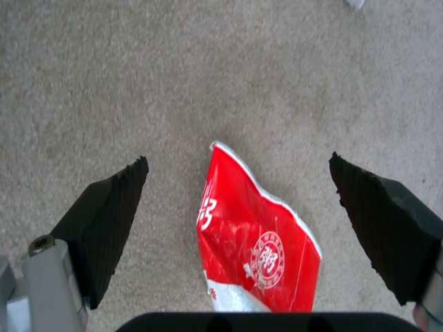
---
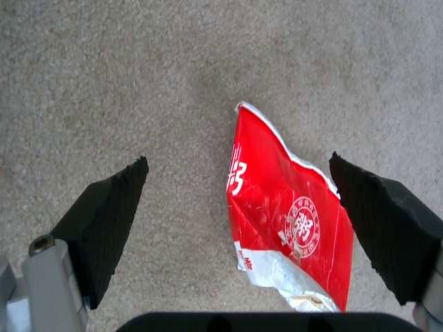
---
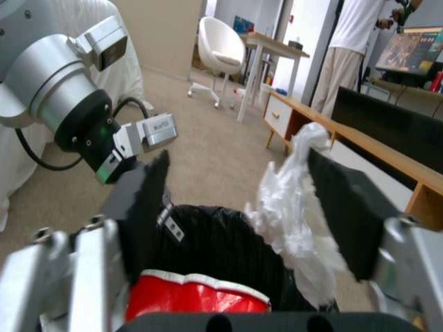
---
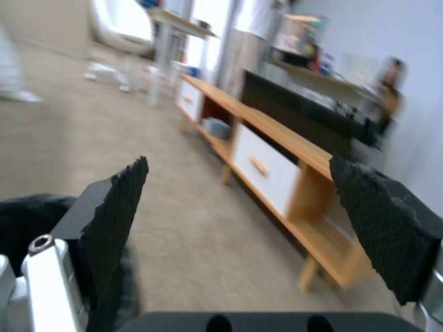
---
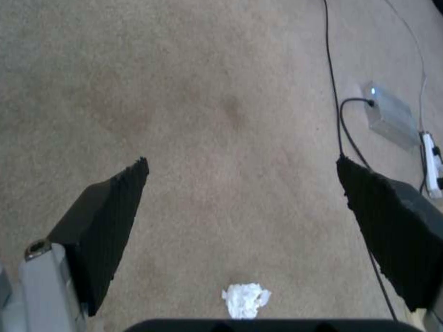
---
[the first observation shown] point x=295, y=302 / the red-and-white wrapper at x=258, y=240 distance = 6.8 cm
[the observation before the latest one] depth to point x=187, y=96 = 190.9 cm
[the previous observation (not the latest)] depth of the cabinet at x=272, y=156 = 110.2 cm
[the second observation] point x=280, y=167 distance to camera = 19.3 cm
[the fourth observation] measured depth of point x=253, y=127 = 129.0 cm
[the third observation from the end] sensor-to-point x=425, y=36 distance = 214.6 cm
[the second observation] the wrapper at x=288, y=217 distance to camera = 18.9 cm
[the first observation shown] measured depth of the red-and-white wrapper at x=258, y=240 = 20.7 cm
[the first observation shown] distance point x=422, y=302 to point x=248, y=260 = 13.9 cm
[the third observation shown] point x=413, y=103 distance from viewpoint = 214.2 cm
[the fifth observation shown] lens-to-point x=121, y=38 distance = 44.1 cm
